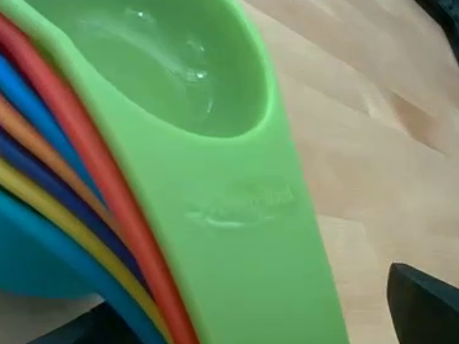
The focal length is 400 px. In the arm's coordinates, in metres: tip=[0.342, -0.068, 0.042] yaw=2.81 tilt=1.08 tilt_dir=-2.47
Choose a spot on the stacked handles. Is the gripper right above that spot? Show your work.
Stacked handles: at (257, 266)
Going straight down, the gripper lands at: (180, 309)
Error right in the image ≈ -0.034 m (measured parallel to the ground, though from here the point appears right of the landing spot)
Error up in the image ≈ -0.011 m (measured parallel to the ground, though from here the point appears above the landing spot)
Image right, in the arm's axes = (cos(yaw), sin(yaw)) = (cos(2.81), sin(2.81)) = (-0.946, 0.326)
Image up, in the arm's axes = (-sin(yaw), cos(yaw)) = (-0.326, -0.946)
Move = error right * image right + error up * image up = -0.034 * (-0.946, 0.326) + (-0.011) * (-0.326, -0.946) = (0.036, -0.001) m
New position = tip + move = (0.342, -0.068) + (0.036, -0.001) = (0.378, -0.069) m
Length of the move = sqrt(0.036^2 + (-0.001)^2) = 0.036 m
Lined up (within 0.02 m)? 0.036 >= 0.02, so no
